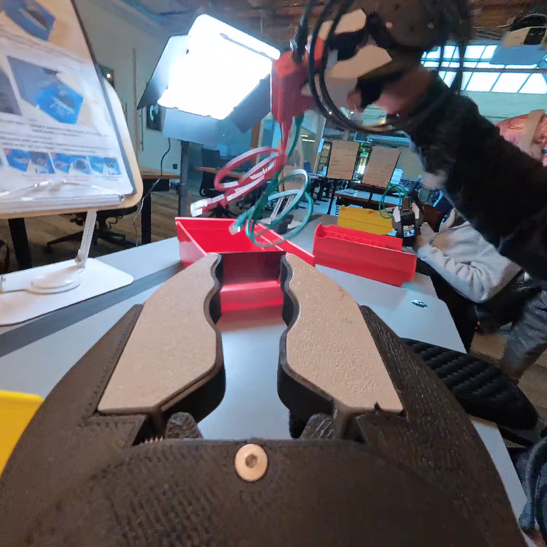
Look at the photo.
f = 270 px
Question: Give the depth of the spot at pixel (323, 103) relative to the camera.
Answer: 306 mm.

Question: Determine the distance from the spot at pixel (55, 61) to the spot at pixel (4, 360).
Answer: 447 mm.

Question: Can you tell how far the spot at pixel (393, 458) is from the camera?
Answer: 56 mm.

Question: In this image, which is closer: the spot at pixel (161, 415) or the spot at pixel (4, 360)?
Answer: The spot at pixel (161, 415).

Question: Estimate the true distance between the spot at pixel (325, 56) and the spot at pixel (161, 415).
Answer: 350 mm.

Question: depth check: the spot at pixel (55, 61) vs the spot at pixel (325, 56), which is farther
Answer: The spot at pixel (55, 61).

